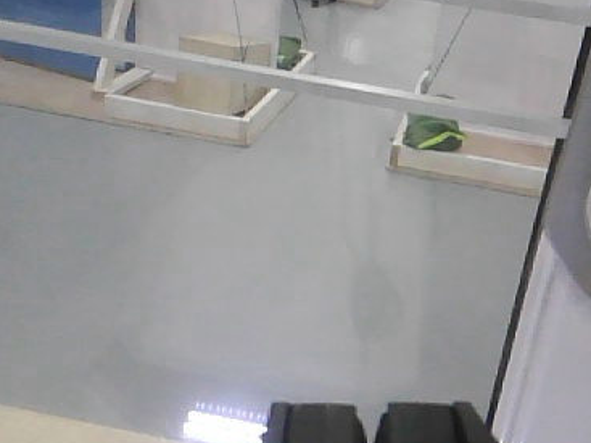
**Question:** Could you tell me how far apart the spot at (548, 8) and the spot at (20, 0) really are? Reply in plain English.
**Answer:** 329 mm

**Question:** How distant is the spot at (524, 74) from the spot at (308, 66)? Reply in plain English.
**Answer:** About 133 mm apart.

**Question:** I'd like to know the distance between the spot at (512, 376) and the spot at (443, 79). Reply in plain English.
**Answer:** Looks like 213 mm.

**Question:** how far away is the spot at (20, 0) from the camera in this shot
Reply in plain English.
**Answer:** Maybe 533 mm.

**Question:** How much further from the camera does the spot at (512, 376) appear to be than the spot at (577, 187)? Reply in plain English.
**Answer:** The spot at (512, 376) is 106 mm farther back.

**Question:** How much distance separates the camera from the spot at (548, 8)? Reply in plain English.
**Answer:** Its depth is about 458 mm.

